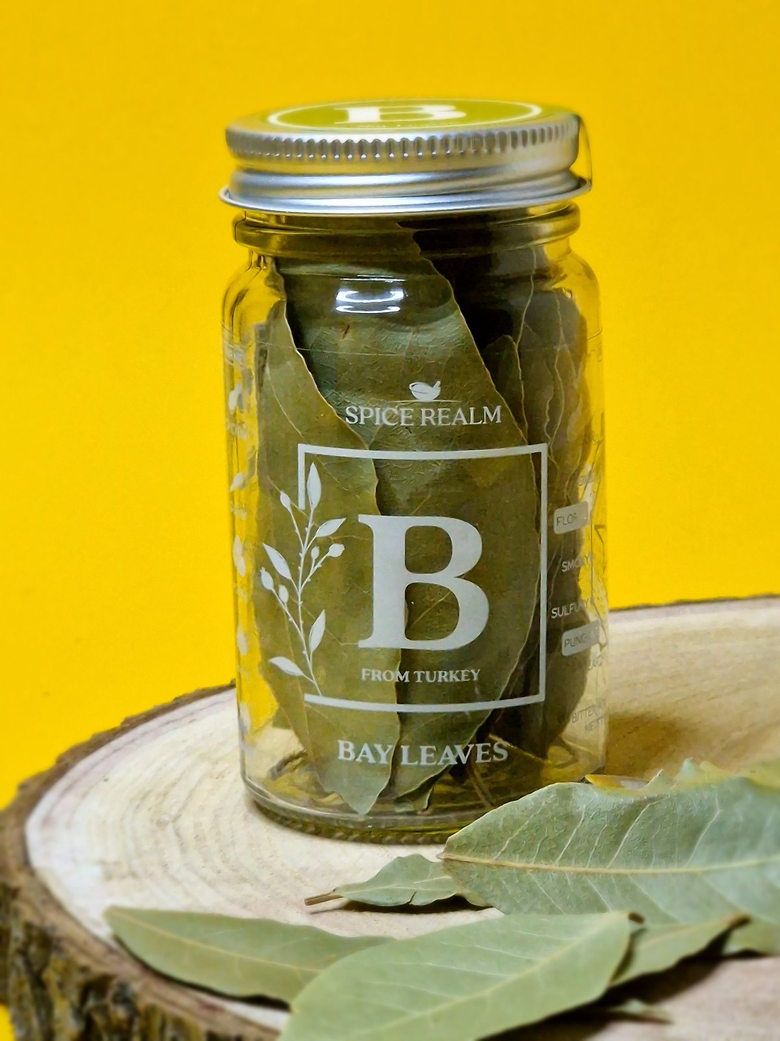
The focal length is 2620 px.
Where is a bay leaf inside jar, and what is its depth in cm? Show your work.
Location: (487, 490)
Edge pixels: (379, 265), (483, 719)
Span in pixels = √((483 - 379)² + (719 - 265)²) = 466 px
Real span ≈ 6.5 cm
Distance = focal length × real span / span in pixels = 2620 × 6.5 / 466 = 36.5 cm
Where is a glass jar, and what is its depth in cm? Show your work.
Location: (416, 466)
Edge pixels: (411, 107), (416, 840)
Span in pixels = √((416 - 411)² + (840 - 107)²) = 733 px
Real span ≈ 10.4 cm
Distance = focal length × real span / span in pixels = 2620 × 10.4 / 733 = 37.2 cm
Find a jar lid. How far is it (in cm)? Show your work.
Location: (408, 157)
Edge pixels: (236, 164), (589, 154)
Span in pixels = √((589 - 236)² + (164 - 154)²) = 353 px
Real span ≈ 4.9 cm
Distance = focal length × real span / span in pixels = 2620 × 4.9 / 353 = 36.4 cm
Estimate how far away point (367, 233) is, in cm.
36.7
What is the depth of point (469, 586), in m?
0.372
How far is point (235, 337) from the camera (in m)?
0.390
